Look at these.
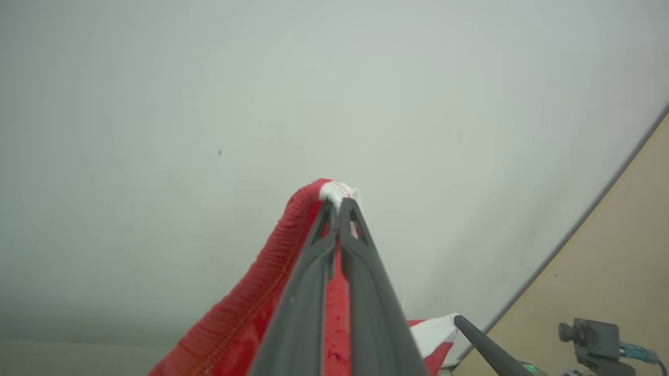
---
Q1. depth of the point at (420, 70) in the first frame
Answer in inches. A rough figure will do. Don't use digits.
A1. Eighteen inches.

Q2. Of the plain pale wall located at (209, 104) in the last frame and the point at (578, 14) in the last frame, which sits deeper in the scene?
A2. The point at (578, 14) in the last frame.

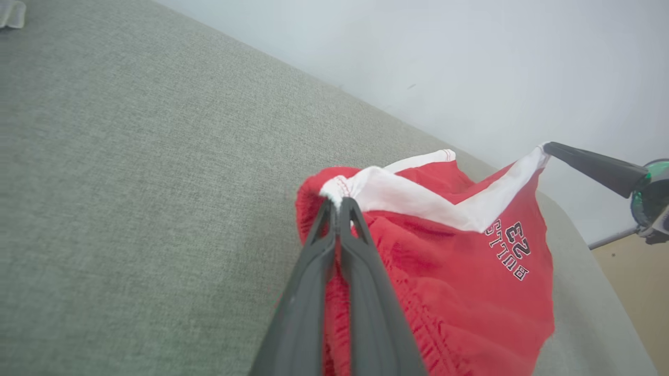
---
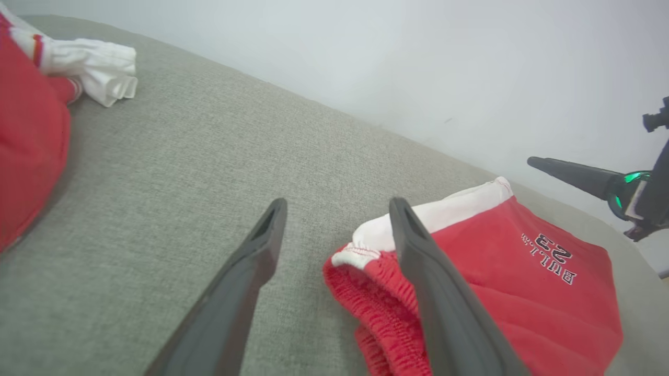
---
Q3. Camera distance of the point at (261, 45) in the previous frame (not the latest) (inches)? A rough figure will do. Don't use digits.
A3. Sixteen inches.

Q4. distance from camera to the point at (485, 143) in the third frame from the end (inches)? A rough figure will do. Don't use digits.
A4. Twenty-four inches.

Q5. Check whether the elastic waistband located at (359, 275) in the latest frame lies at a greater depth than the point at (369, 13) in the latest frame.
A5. Nope.

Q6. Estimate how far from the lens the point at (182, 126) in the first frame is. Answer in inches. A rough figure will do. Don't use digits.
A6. Thirteen inches.

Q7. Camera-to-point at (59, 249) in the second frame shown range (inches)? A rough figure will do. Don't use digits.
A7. Four inches.

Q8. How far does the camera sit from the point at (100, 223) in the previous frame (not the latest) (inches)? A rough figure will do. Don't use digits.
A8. Five inches.

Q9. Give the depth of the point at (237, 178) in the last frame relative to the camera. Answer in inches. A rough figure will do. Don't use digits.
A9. Seven inches.

